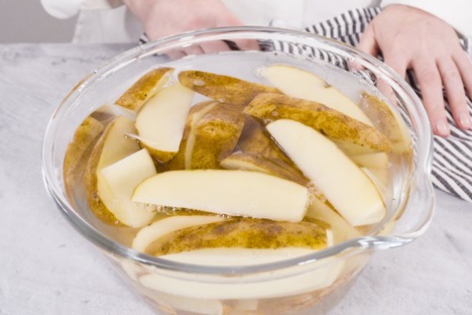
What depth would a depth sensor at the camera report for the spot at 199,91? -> 64.1 centimeters.
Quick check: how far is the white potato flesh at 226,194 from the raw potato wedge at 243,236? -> 2.9 centimeters.
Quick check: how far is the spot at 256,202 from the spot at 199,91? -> 12.1 centimeters.
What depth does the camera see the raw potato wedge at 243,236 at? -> 52.9 centimeters.
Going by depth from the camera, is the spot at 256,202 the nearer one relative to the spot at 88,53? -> Yes.
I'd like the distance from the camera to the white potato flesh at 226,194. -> 54.6 centimeters.
